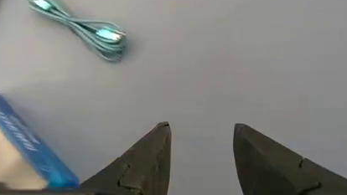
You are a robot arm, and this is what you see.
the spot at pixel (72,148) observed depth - 292 mm
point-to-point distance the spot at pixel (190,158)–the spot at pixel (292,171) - 188 mm
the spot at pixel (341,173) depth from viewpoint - 213 mm
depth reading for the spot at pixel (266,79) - 248 mm
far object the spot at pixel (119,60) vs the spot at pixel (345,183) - the spot at pixel (119,60)
